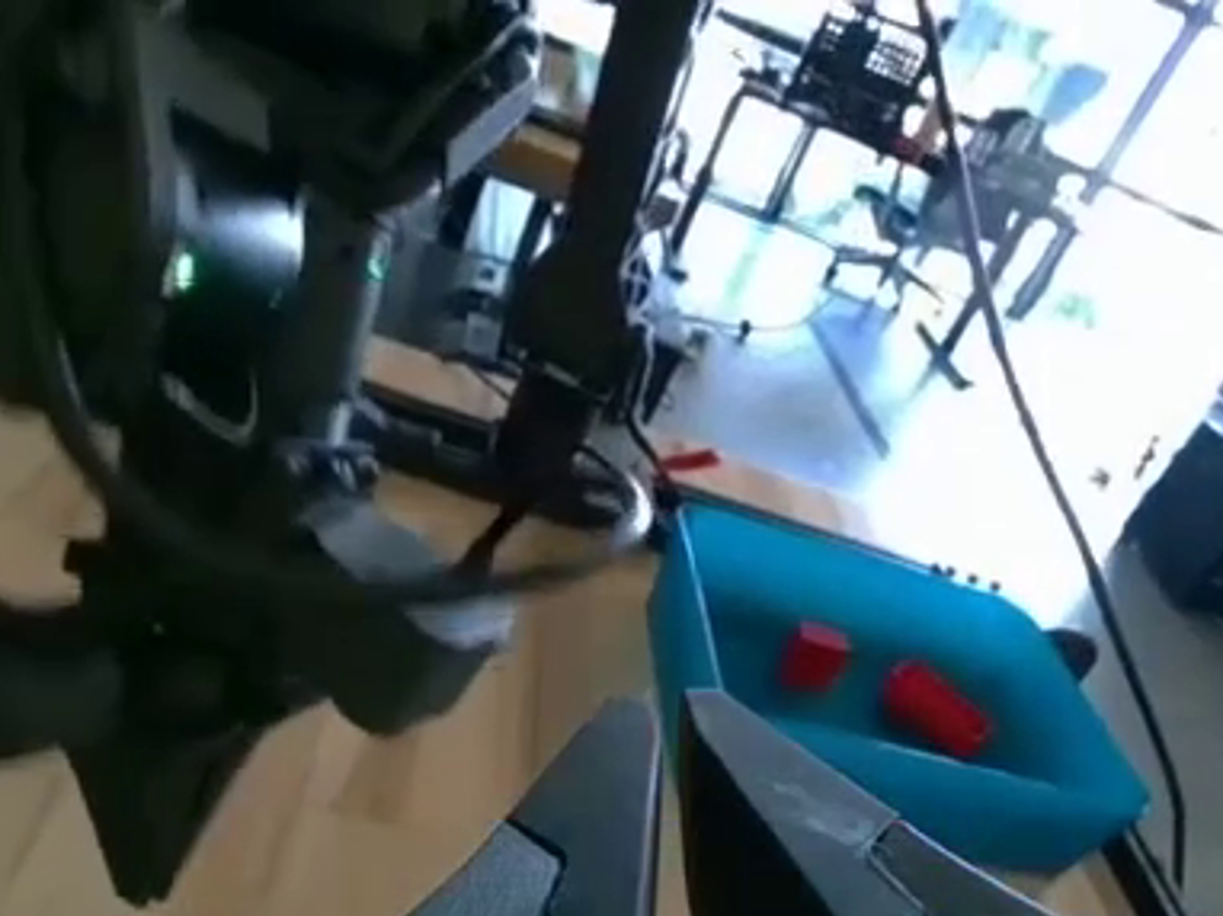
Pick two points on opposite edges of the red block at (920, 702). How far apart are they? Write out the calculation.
Real span ≈ 6.8 cm
Edges: (887, 675), (978, 750)
Span in the image = sqrt((978 - 887)^2 + (750 - 675)^2) = 118 px
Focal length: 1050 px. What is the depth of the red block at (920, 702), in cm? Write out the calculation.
Distance = focal length * real span / span in the image = 1050 * 6.8 / 118 = 60.5 cm
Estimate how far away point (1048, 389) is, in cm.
418.8
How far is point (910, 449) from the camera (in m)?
3.45
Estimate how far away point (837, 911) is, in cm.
6.5
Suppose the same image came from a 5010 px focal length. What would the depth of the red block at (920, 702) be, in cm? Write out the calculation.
Distance = focal length * real span / span in the image = 5010 * 6.8 / 118 = 288.7 cm
